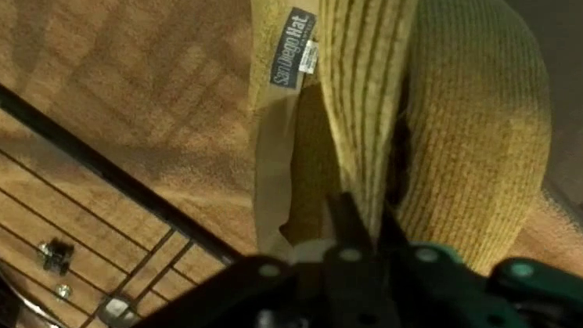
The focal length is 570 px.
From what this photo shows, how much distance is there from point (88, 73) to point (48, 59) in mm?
38

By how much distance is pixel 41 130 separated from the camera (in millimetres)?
387

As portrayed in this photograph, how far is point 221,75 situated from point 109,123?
12.0 cm

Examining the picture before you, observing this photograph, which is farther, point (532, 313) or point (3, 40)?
point (3, 40)

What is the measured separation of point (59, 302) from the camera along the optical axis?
2.066 ft

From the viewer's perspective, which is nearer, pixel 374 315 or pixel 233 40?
pixel 374 315

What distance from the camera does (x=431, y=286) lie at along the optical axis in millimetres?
116

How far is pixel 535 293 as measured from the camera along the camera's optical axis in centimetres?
11.7

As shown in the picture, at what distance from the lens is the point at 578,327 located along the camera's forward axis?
0.365 feet

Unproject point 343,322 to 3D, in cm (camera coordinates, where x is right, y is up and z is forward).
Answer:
(0.9, -2.7, 9.7)

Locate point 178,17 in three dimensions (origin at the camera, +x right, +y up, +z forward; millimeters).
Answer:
(-98, 127, 493)

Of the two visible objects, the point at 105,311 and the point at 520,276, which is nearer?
the point at 520,276

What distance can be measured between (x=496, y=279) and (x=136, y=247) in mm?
518

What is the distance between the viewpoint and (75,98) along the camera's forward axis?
527 mm

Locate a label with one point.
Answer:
(295, 48)

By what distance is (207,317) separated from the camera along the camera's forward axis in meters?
0.102

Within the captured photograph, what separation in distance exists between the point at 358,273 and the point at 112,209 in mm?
497

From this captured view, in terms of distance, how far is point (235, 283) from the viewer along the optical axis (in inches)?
4.48
